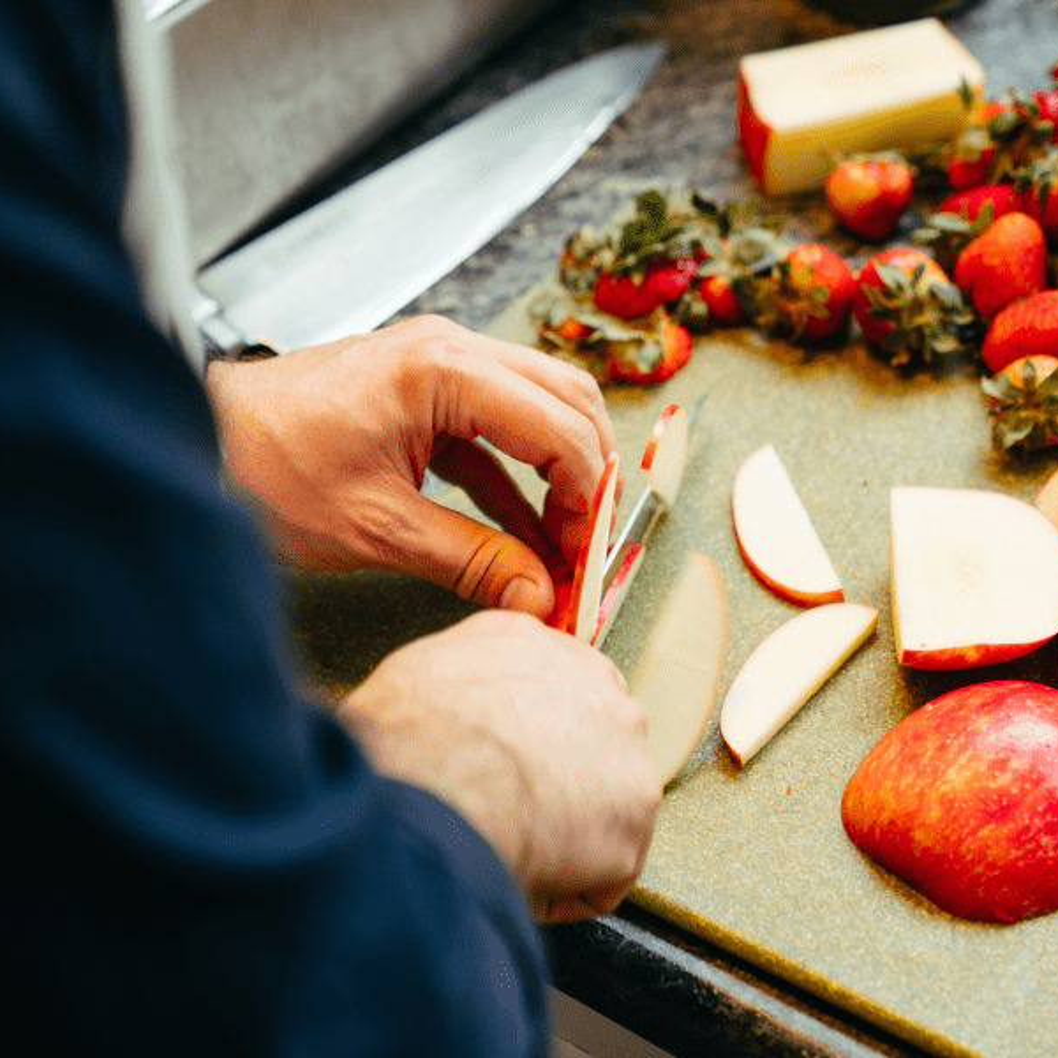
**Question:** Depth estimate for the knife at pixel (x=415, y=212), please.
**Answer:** 0.46 meters

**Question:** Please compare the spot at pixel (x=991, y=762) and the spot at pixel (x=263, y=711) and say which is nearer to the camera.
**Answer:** The spot at pixel (x=263, y=711)

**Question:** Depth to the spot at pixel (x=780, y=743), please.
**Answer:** 0.32 meters

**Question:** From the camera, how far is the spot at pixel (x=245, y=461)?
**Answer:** 0.33 meters

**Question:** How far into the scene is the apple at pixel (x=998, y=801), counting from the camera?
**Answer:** 0.29 meters

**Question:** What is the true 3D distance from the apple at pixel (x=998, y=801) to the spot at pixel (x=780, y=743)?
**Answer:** 0.06 meters

